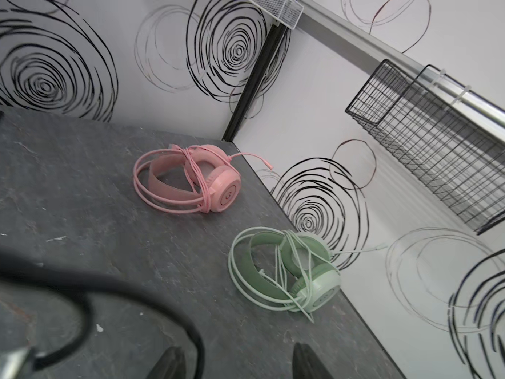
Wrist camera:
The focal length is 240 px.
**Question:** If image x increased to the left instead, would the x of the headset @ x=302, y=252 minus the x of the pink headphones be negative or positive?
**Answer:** negative

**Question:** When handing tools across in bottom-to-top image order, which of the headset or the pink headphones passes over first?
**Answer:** the headset

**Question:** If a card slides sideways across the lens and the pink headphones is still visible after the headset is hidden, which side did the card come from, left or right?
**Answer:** right

